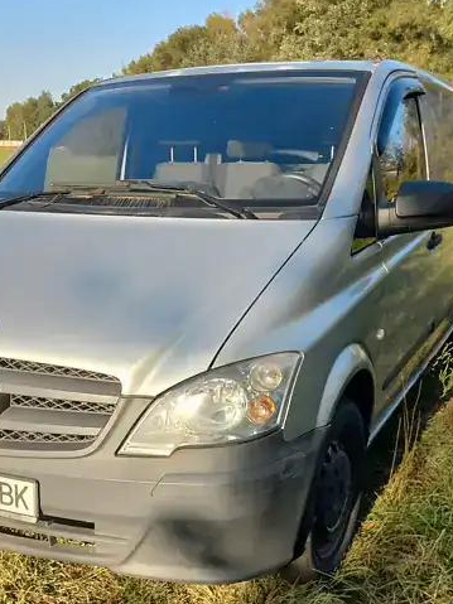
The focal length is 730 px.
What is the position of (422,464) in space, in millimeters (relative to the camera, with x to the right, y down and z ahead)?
(941, 787, 3543)

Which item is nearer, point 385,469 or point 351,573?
point 351,573

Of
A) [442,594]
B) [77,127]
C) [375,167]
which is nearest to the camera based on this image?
[442,594]

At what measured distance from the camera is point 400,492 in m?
3.13

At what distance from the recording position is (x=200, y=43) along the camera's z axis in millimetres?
69018

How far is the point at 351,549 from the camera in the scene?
275 cm

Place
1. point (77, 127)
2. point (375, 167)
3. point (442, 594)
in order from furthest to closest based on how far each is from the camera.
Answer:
point (77, 127)
point (375, 167)
point (442, 594)

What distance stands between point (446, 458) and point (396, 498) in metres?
0.52

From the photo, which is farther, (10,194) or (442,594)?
(10,194)

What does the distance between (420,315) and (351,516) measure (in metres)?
1.31

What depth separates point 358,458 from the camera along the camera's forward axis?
8.87 ft

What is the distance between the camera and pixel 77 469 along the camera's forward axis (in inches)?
78.8

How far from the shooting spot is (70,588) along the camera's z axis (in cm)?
255

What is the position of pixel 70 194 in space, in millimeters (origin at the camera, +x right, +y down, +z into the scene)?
(-660, -450, 3085)

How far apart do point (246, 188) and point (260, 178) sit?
0.23 ft

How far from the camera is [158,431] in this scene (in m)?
1.98

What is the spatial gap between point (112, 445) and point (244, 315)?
533 mm

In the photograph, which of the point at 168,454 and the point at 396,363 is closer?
the point at 168,454

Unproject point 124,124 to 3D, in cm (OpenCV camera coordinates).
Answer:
(-50, -86, 362)

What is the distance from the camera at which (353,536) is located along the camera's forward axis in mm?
2810

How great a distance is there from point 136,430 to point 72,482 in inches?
9.5

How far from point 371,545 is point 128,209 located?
1.59 metres

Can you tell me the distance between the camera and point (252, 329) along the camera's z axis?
2.11 meters
